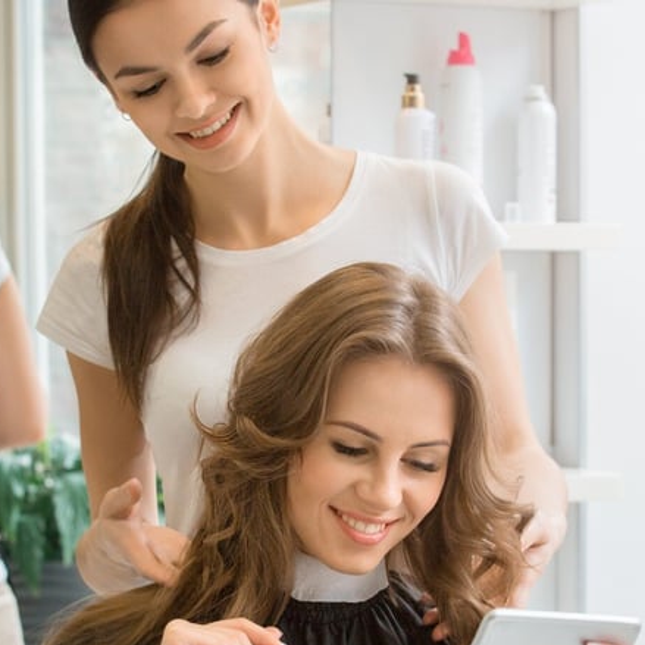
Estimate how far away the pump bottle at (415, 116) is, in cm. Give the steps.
Endpoints: (415, 73), (415, 160)
True span: about 12.2 cm
Span in the image = 160 - 73 = 87 px
Focal length: about 1490 px
Depth = focal length * true span / span in the image = 1490 * 12.2 / 87 = 208.9 cm
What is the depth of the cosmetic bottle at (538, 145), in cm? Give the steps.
Endpoints: (538, 84), (535, 224)
True span: about 20.6 cm
Span in the image = sqrt((538 - 535)^2 + (224 - 84)^2) = 140 px
Depth = focal length * true span / span in the image = 1490 * 20.6 / 140 = 219.2 cm
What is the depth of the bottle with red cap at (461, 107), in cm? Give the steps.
Endpoints: (463, 30), (463, 170)
True span: about 20.1 cm
Span in the image = 170 - 30 = 140 px
Depth = focal length * true span / span in the image = 1490 * 20.1 / 140 = 213.9 cm
